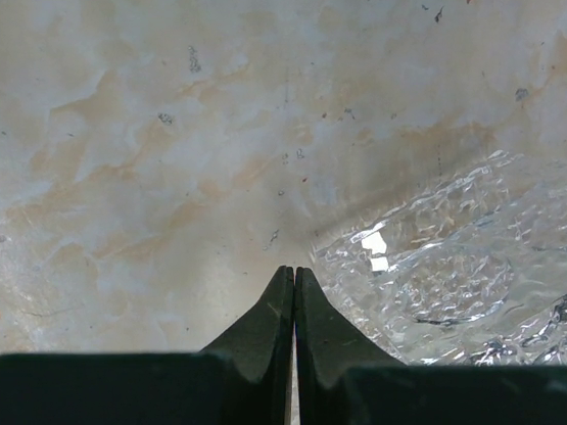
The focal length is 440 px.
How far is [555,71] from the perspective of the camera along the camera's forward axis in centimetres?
21.2

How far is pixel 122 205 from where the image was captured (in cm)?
18.3

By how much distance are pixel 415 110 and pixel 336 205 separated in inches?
2.22

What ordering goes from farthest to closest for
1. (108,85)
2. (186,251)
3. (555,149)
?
(555,149) > (186,251) > (108,85)

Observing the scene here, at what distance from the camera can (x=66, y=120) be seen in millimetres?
172

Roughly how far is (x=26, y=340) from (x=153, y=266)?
62 mm

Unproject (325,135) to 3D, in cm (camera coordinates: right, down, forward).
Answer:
(1.9, -3.4, 19.5)

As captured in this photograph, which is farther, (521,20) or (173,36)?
(521,20)

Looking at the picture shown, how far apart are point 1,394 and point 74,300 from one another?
17.2 centimetres

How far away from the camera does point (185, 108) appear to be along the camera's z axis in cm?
18.0

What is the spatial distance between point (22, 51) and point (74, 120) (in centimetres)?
2.9

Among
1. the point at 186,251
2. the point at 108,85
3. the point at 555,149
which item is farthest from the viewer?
the point at 555,149

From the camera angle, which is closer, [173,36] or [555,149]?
[173,36]

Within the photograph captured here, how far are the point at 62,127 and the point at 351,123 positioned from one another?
11.8cm

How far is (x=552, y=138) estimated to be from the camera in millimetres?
220

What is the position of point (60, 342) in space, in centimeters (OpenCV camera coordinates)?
(-9.6, 5.6, 19.1)

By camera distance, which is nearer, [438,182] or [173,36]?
[173,36]

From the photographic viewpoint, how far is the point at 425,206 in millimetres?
211

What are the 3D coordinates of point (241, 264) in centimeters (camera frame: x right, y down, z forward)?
(-1.9, 2.3, 20.0)

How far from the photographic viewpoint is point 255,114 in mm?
187

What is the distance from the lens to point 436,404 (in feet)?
0.102

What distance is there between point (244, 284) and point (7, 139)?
0.111m

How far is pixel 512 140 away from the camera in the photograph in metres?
0.216
